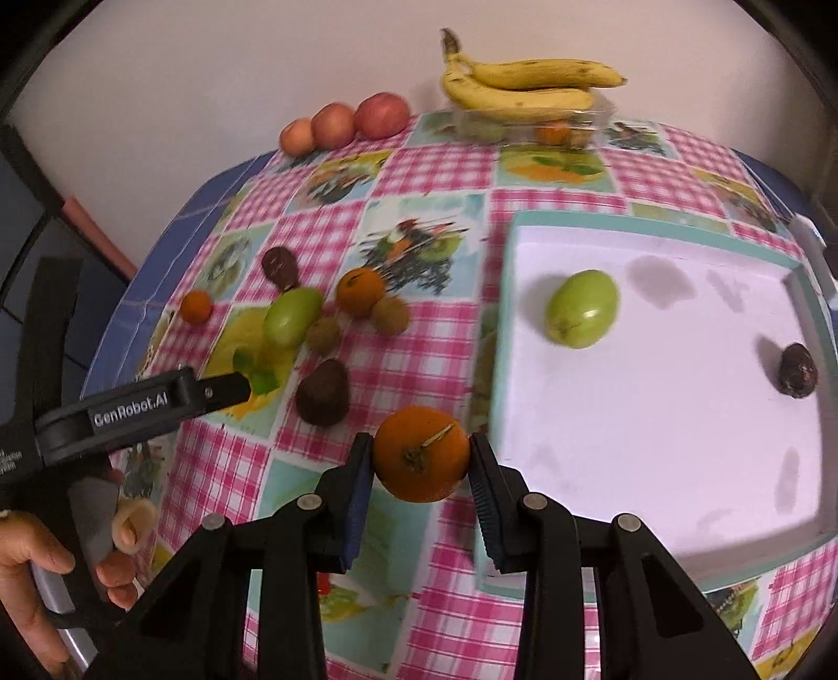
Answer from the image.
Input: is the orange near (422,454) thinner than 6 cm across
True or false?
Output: True.
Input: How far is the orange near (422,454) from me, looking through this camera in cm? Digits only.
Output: 10
